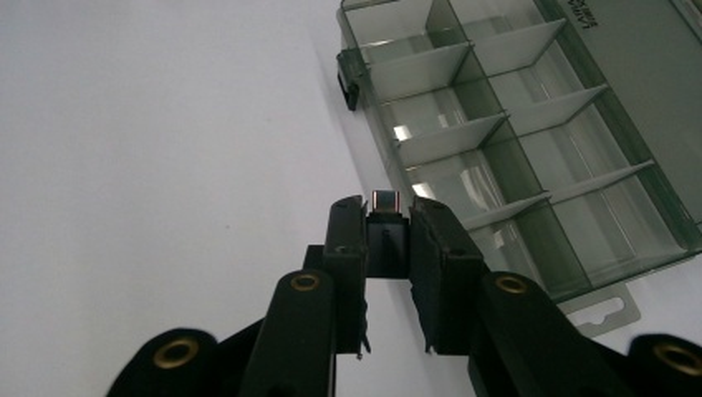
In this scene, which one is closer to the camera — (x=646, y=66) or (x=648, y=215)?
(x=648, y=215)

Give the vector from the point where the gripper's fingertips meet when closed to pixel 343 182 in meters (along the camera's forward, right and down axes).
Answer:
(0.109, -0.013, -0.016)

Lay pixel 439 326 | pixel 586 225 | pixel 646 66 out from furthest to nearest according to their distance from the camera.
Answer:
pixel 646 66, pixel 586 225, pixel 439 326

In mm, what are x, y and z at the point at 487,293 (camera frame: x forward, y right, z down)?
(60, 23, 16)

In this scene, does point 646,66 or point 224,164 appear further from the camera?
point 646,66

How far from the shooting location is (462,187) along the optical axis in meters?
0.222

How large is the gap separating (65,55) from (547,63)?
1.096 feet

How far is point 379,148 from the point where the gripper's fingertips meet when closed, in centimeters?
11.2

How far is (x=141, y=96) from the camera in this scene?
23.8 cm

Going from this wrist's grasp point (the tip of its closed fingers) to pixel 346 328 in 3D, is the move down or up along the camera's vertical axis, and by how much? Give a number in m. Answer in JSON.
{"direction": "down", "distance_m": 0.019}

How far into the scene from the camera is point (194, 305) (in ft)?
0.649

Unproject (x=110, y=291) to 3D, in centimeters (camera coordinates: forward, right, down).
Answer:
(19.9, -13.4, 5.2)

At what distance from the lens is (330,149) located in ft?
0.749

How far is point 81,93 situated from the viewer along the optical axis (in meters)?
0.238

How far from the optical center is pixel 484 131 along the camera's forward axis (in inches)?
8.03

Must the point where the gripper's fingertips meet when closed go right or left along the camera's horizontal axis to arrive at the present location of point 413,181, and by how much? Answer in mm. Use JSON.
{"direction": "right", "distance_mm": 30}

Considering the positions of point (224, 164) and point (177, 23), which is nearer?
point (224, 164)

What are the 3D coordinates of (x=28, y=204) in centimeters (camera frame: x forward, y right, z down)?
(21.4, -19.3, 0.4)

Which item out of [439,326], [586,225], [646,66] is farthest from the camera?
[646,66]

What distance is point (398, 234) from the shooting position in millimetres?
91

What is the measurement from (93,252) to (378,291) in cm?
16.5

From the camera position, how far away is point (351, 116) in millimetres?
236

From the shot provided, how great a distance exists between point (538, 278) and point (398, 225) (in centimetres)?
15.4

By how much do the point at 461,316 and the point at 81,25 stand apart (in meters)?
0.318

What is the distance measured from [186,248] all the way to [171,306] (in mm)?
32

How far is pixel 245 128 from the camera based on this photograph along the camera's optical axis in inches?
9.13

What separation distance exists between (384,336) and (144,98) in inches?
8.43
